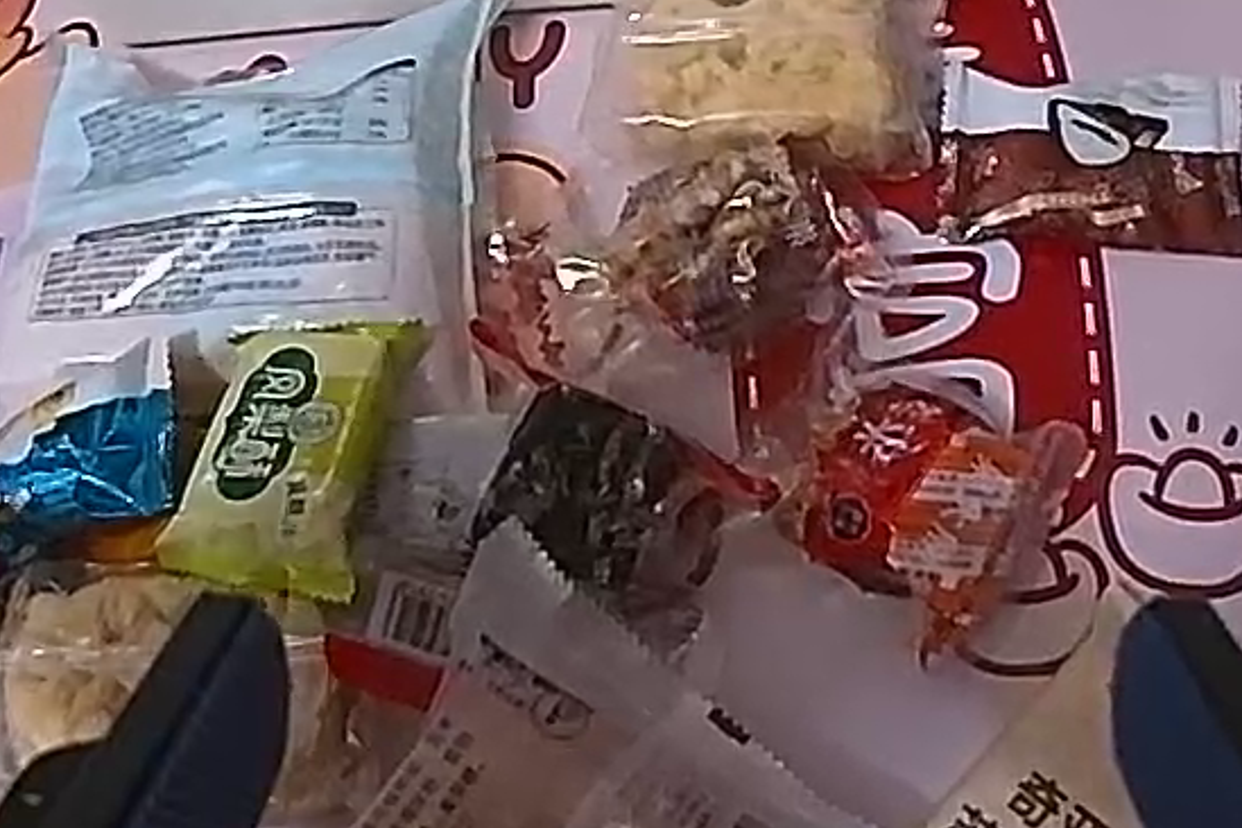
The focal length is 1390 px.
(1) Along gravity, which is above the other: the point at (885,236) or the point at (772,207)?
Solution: point at (772,207)
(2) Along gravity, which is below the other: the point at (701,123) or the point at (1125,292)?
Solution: point at (1125,292)
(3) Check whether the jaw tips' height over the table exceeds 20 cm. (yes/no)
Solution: No.
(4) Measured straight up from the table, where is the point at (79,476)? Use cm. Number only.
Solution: 4.1
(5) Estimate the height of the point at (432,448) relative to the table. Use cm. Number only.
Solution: 2.2
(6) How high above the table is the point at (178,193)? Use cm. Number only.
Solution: 3.3
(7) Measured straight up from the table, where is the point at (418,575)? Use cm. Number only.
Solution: 2.4
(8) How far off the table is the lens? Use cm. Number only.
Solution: 29.8
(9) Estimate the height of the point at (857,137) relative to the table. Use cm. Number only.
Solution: 2.3
